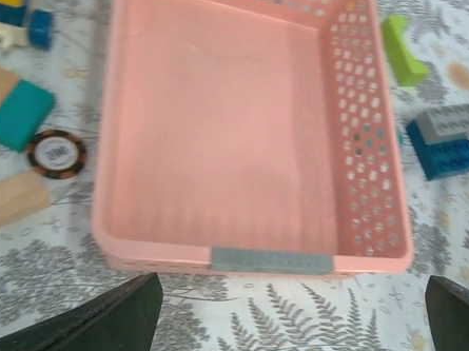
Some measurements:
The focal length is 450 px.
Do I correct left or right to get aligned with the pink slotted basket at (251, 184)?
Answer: left
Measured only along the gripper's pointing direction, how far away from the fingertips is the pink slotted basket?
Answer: 19.2 cm
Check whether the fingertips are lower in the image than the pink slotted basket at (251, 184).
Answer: yes
